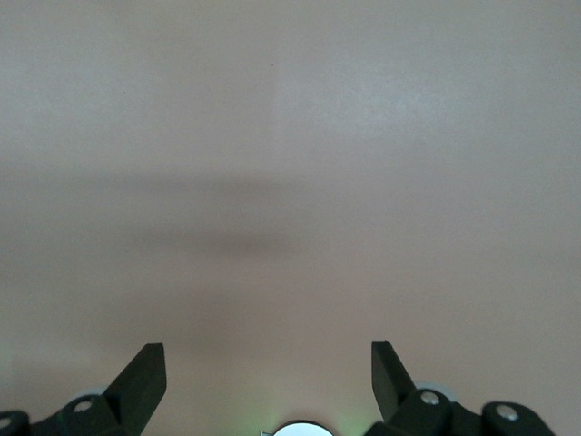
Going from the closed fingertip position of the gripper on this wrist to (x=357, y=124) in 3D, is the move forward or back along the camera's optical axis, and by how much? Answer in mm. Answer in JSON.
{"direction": "forward", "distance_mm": 396}

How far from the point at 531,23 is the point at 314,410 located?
751mm

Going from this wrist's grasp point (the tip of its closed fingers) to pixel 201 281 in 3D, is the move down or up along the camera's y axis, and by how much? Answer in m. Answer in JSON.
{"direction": "down", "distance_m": 0.053}

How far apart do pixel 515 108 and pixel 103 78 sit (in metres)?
0.66

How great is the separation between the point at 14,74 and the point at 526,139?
84.2 cm

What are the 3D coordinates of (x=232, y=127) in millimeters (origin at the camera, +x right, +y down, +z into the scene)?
(-98, -151, 576)

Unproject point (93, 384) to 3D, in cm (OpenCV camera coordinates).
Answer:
(-40.8, 33.8, 71.1)

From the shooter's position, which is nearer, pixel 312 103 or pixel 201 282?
pixel 312 103

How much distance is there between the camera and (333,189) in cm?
58.7

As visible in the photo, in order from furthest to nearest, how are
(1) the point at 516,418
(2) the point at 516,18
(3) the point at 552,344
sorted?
(3) the point at 552,344 → (2) the point at 516,18 → (1) the point at 516,418

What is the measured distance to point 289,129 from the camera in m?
0.57

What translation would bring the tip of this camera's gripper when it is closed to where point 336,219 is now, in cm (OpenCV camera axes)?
(8.5, -6.0, 43.6)

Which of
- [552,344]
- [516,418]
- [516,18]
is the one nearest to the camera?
[516,418]

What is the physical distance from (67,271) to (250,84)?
1.592ft

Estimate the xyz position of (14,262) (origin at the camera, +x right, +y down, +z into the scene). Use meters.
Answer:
(-0.529, 0.081, 0.662)

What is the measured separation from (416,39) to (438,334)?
19.59 inches

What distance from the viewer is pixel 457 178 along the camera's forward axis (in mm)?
568

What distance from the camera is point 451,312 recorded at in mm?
622

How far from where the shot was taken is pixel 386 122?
1.823 feet

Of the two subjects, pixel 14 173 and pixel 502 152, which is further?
pixel 14 173

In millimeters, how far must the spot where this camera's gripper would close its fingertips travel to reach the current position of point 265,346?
532

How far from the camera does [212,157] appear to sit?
59.0cm

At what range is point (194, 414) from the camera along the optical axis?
0.71 m

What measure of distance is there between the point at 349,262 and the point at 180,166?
1.094ft

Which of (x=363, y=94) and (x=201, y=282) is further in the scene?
(x=201, y=282)

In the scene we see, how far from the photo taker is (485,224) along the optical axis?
58.2 centimetres

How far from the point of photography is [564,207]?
565 mm
